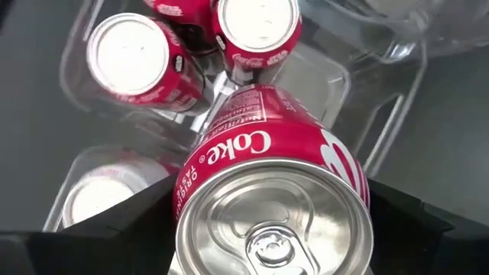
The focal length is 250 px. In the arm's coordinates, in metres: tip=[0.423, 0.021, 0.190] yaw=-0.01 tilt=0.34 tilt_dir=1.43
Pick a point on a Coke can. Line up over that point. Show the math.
Coke can: at (275, 192)
Spot straight below the gripper: (269, 183)
Offset right in the image: about -0.004 m
Offset up in the image: about 0.004 m
Image right, in the arm's axes = (cos(yaw), sin(yaw)) = (cos(-0.01), sin(-0.01)) = (1.000, -0.010)
Image up, in the arm's axes = (-sin(yaw), cos(yaw)) = (0.010, 1.000)
Move = offset right * image right + offset up * image up = -0.004 * (1.000, -0.010) + 0.004 * (0.010, 1.000) = (-0.004, 0.004) m
New position = tip + move = (0.423, 0.021) + (-0.004, 0.004) = (0.419, 0.025) m
Length of the move = sqrt((-0.004)^2 + 0.004^2) = 0.006 m
Already lined up (within 0.02 m)? 0.006 < 0.02, so yes
